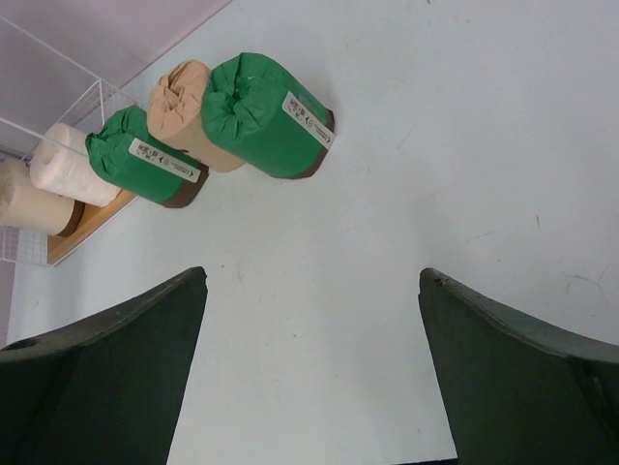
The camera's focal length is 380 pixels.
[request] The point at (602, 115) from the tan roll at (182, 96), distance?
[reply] roughly 0.418 m
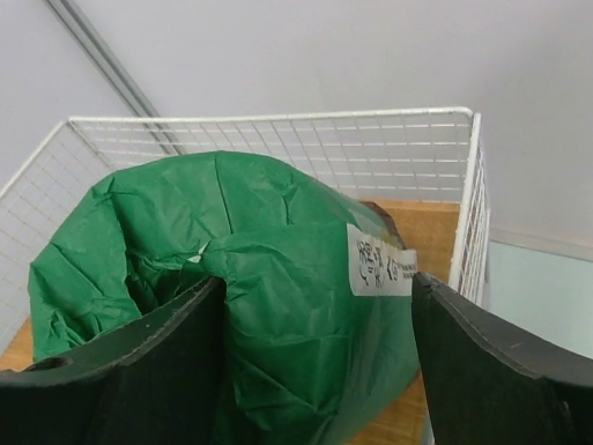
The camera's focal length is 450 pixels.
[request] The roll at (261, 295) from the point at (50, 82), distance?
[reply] roughly 0.795 m
